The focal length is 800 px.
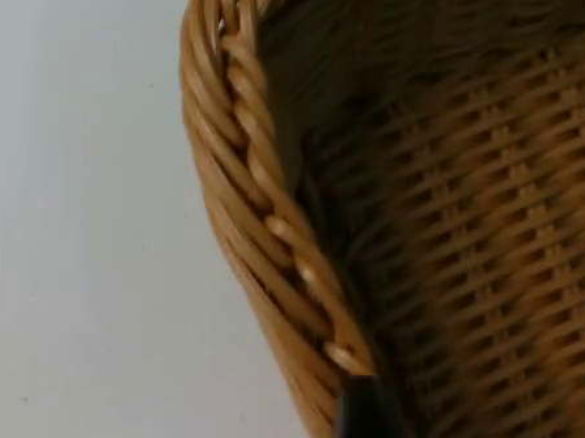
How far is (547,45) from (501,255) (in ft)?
0.195

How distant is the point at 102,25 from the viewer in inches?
8.11

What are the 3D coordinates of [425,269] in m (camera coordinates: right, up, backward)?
(0.033, -0.012, -0.199)

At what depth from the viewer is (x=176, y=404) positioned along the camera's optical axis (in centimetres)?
19.2

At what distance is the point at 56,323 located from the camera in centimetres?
18.8

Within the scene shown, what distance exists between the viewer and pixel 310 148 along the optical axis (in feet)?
0.651

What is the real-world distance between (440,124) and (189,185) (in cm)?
6.6

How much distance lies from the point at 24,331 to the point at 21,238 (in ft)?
0.072

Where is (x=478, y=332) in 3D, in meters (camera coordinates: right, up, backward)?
(0.046, -0.028, -0.202)

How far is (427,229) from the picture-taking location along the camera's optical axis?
0.661 feet

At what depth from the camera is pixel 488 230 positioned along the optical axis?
20.5 centimetres

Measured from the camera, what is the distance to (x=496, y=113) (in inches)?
8.31

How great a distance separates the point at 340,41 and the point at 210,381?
8.6 centimetres

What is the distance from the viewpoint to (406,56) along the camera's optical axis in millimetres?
198

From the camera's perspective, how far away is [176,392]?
19.3cm

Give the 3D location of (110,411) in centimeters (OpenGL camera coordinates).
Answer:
(-4.3, -4.5, -18.8)
